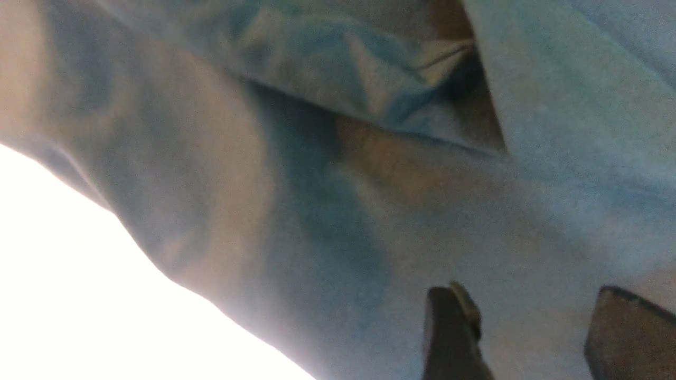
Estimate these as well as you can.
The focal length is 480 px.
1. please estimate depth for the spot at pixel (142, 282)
About 196 millimetres.
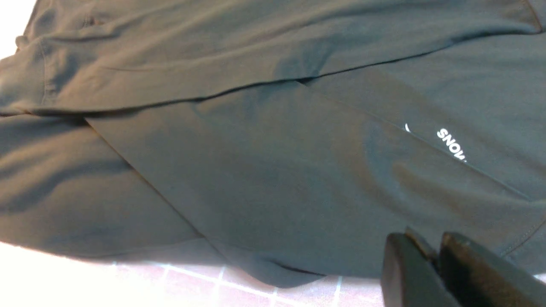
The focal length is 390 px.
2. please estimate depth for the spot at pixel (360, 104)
About 370 millimetres.
